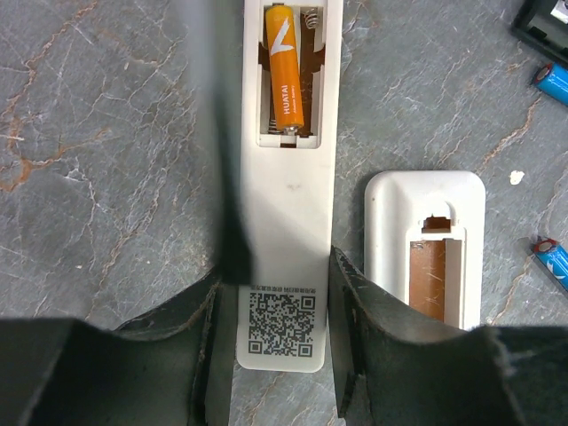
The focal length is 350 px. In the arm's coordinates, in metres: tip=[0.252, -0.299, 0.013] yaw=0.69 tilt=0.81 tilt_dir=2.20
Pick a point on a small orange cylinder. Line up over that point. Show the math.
Small orange cylinder: at (285, 73)
Where the gripper would land: (284, 259)
Gap right in the picture ≈ 0.001 m
Gap up in the picture ≈ 0.072 m
Picture right, in the arm's axes = (cos(yaw), sin(yaw)) = (cos(0.69), sin(0.69)) = (0.771, 0.637)
Picture up, in the arm's axes = (-sin(yaw), cos(yaw)) = (-0.637, 0.771)
Move = gap right × picture right + gap up × picture up = 0.001 × (0.771, 0.637) + 0.072 × (-0.637, 0.771) = (-0.045, 0.056) m
Target = tip + move = (0.252, -0.299) + (-0.045, 0.056) = (0.207, -0.243) m
Distance to move = √((-0.045)² + 0.056²) = 0.072 m
Lined up to begin with (within 0.02 m)? 0.072 ≥ 0.02, so no
